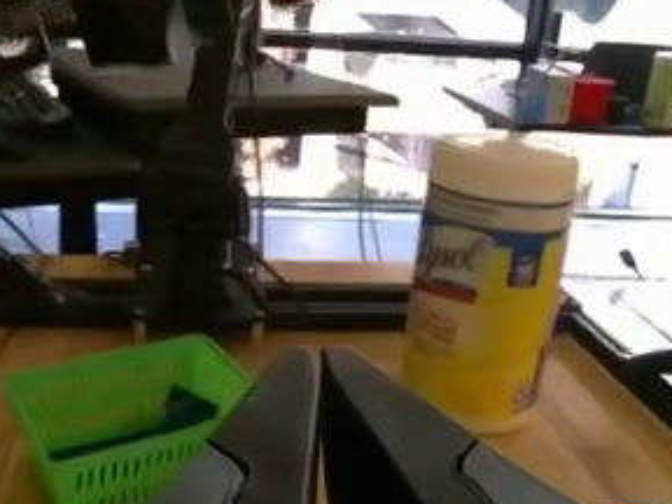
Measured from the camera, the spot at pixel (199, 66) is 683 millimeters away.
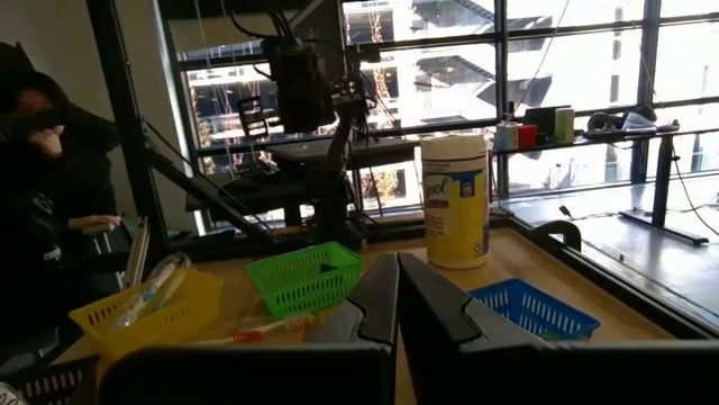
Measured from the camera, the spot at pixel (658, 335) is 382 millimeters away.
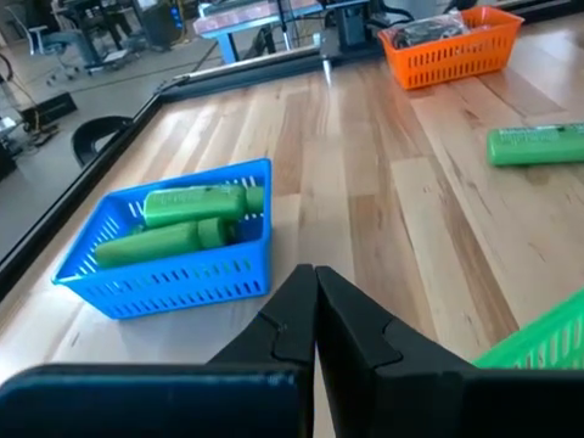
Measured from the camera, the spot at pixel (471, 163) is 362 millimeters away.
